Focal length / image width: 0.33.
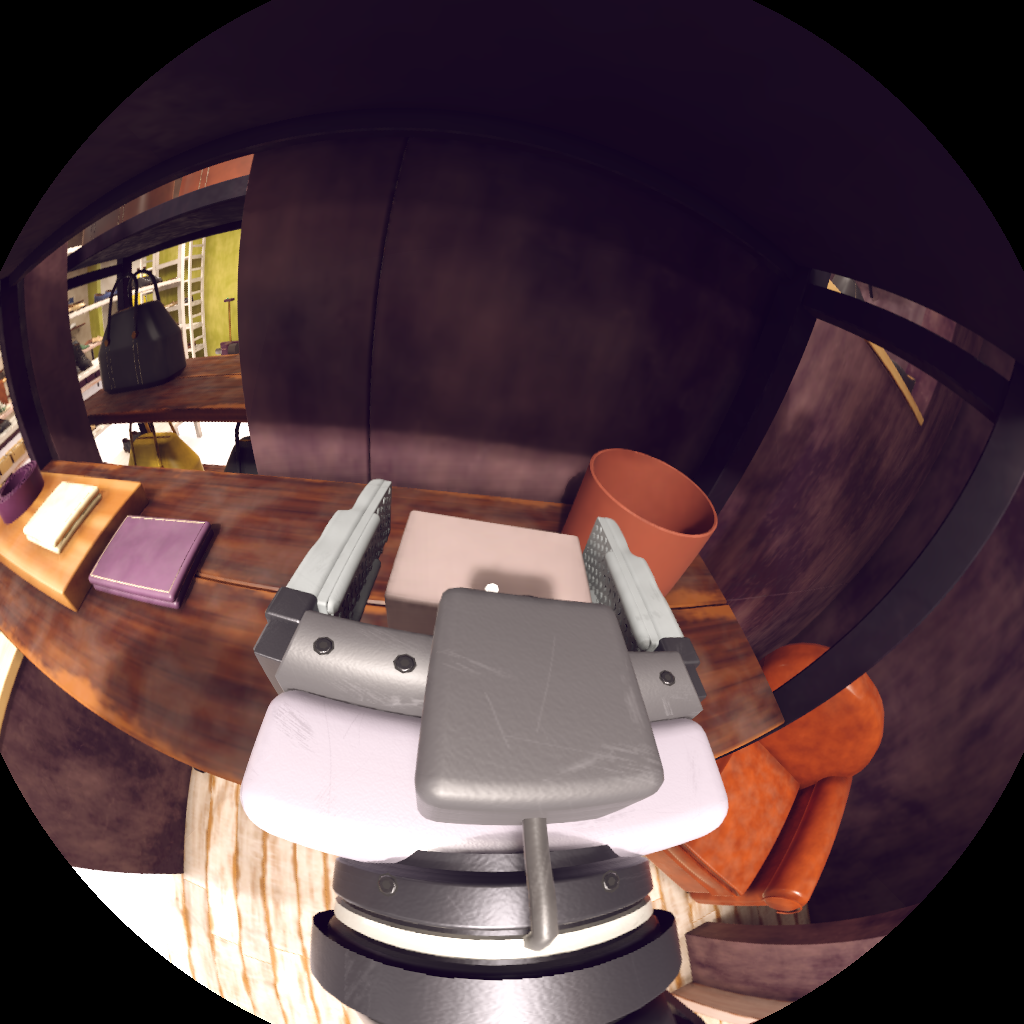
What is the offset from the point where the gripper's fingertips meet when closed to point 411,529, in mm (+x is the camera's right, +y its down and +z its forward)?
(-33, 2, -18)

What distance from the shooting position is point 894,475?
489 mm

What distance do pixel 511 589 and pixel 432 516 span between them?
0.050 m

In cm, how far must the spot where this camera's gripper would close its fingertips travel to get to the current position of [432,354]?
20.3

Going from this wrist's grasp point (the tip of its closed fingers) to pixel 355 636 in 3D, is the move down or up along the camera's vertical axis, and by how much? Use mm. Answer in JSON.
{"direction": "down", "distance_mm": 21}

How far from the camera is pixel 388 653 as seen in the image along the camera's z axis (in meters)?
0.063

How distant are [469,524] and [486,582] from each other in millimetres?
33

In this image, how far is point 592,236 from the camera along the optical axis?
222 mm

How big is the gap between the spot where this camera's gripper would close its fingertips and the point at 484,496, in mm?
215

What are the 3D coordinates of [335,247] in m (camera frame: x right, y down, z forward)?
(-0.150, -0.224, 0.200)

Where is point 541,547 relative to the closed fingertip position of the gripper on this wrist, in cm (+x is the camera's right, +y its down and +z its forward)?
(2.2, 1.0, -0.9)

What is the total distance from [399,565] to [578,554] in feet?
0.254

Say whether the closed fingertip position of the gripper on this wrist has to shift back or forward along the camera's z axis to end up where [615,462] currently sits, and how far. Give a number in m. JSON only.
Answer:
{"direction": "forward", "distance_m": 0.153}

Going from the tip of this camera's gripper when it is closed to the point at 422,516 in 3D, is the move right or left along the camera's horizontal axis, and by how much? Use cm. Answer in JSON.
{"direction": "left", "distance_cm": 3.0}

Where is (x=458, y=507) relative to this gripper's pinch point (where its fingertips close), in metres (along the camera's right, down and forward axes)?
(-0.046, -0.010, 0.189)

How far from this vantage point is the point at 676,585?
32.4 centimetres

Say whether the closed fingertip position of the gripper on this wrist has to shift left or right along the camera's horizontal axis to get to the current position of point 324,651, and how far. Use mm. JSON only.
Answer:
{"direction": "left", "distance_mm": 29}

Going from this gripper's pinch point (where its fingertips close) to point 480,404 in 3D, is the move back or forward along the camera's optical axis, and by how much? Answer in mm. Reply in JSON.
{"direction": "forward", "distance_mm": 162}

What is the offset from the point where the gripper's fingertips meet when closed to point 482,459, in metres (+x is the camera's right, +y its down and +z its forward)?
(-0.022, -0.062, 0.203)

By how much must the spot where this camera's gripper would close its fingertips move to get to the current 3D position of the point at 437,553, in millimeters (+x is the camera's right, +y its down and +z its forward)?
(-20, 11, -25)
